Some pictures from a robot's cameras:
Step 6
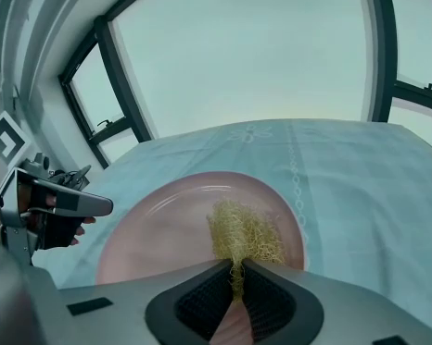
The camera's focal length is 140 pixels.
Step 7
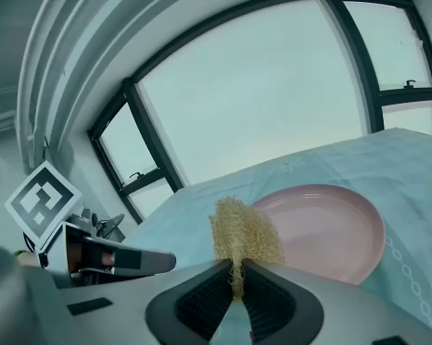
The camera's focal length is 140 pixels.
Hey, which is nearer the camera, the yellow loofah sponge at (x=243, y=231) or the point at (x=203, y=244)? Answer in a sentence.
Between the yellow loofah sponge at (x=243, y=231) and the point at (x=203, y=244), the lens is nearest to the yellow loofah sponge at (x=243, y=231).
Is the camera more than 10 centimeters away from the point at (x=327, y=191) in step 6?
yes
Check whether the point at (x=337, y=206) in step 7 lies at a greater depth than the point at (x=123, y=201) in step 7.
no
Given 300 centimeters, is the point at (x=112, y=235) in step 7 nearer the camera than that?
yes
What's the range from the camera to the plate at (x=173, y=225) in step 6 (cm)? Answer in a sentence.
The plate at (x=173, y=225) in step 6 is at a depth of 20.2 centimeters.
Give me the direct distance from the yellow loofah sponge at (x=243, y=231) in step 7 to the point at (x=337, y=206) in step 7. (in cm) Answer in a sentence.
The yellow loofah sponge at (x=243, y=231) in step 7 and the point at (x=337, y=206) in step 7 are 22.4 centimeters apart.
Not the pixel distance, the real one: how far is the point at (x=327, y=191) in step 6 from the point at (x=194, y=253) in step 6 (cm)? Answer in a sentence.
distance from the point at (x=327, y=191) in step 6 to the point at (x=194, y=253) in step 6 is roughly 21.3 centimeters
